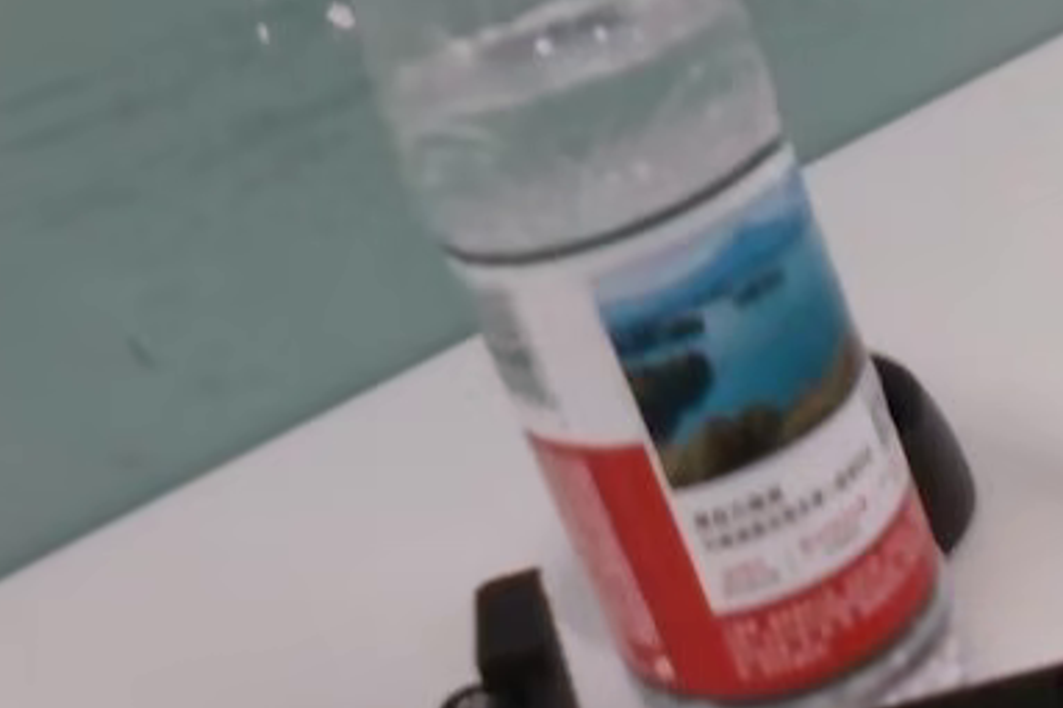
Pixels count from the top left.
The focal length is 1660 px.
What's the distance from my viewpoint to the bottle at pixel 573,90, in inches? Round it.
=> 10 inches
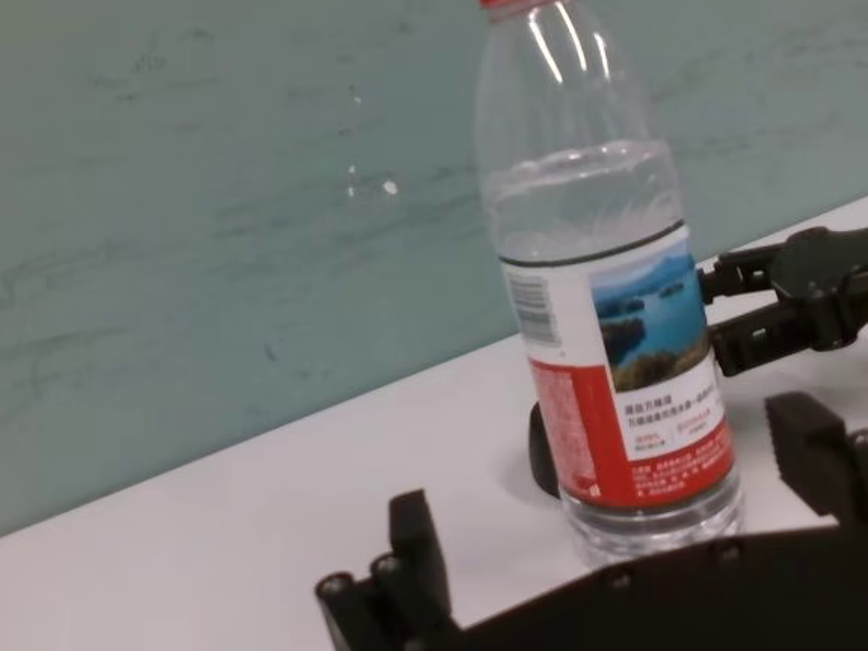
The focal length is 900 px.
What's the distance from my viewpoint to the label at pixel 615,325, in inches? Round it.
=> 11 inches
